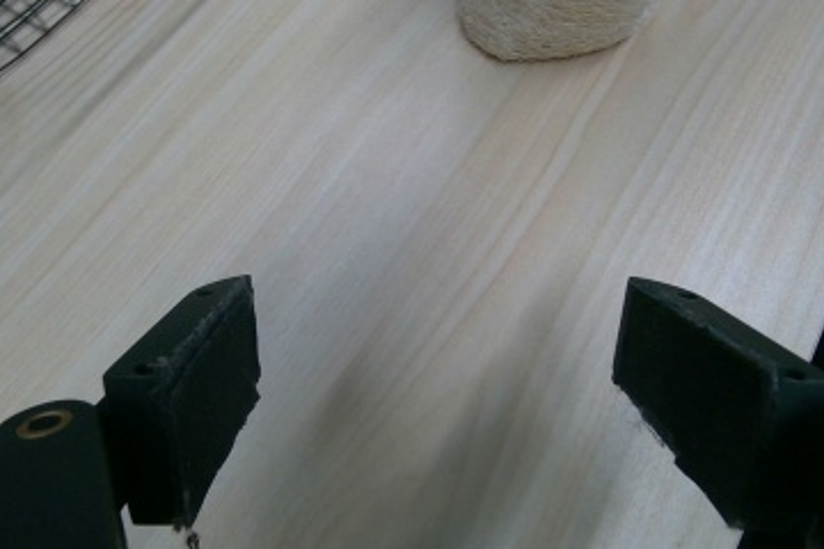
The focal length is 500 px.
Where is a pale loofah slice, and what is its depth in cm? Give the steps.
Pixel: (523, 28)
Edges: (465, 30), (632, 30)
Size in the image = 632 - 465 = 167 px
Actual size ≈ 5.2 cm
Depth = focal length * actual size / size in the image = 500 * 5.2 / 167 = 15.6 cm
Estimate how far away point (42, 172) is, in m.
0.158
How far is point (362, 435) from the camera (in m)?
0.128
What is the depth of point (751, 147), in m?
0.148
